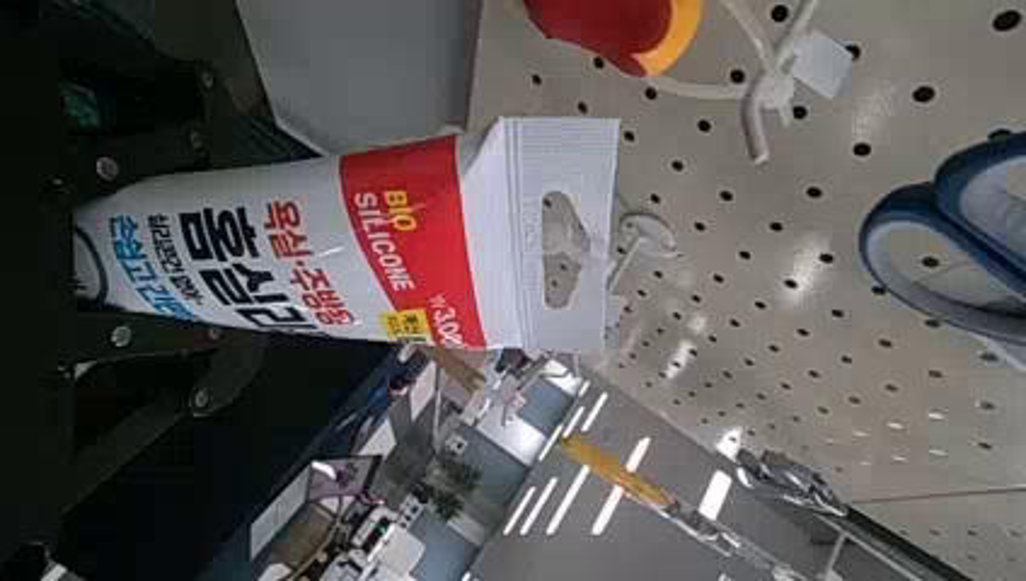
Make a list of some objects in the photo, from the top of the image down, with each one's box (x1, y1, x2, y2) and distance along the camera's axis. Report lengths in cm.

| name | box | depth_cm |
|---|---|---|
| white pegboard hook | [649, 0, 847, 165] | 13.1 |
| blue scissors | [859, 133, 1026, 346] | 11.9 |
| white pegboard hook | [607, 213, 680, 293] | 31.7 |
| green plant | [438, 453, 482, 496] | 618.2 |
| green plant | [433, 489, 465, 520] | 601.4 |

